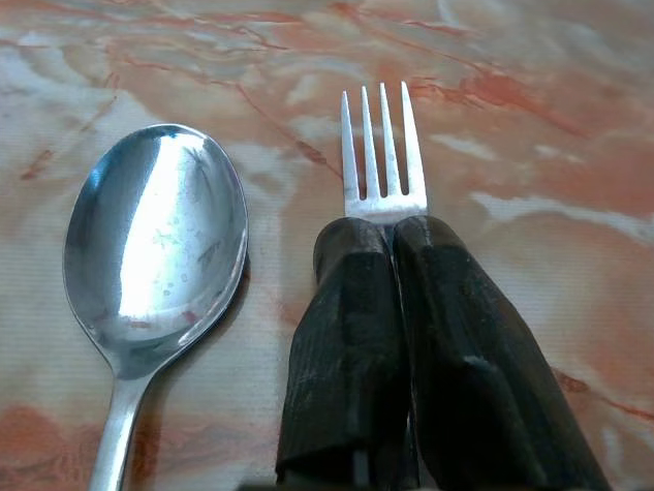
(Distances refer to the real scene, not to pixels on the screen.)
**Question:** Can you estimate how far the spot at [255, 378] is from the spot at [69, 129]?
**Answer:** around 9.3 cm

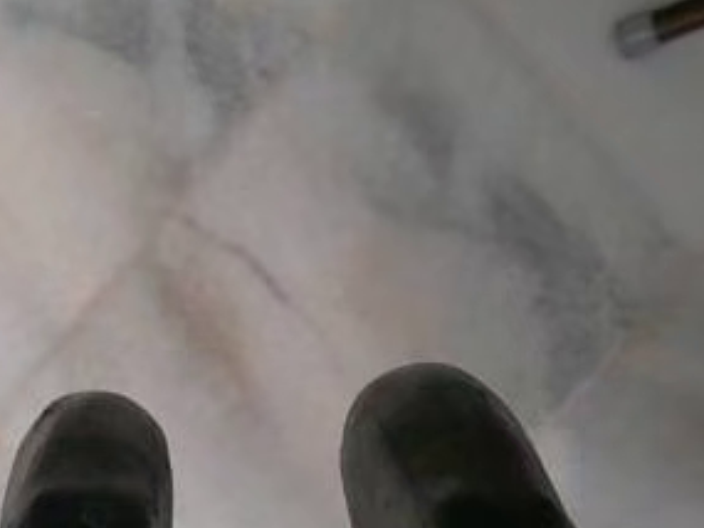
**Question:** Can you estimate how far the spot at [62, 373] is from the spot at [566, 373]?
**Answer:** around 31.4 cm

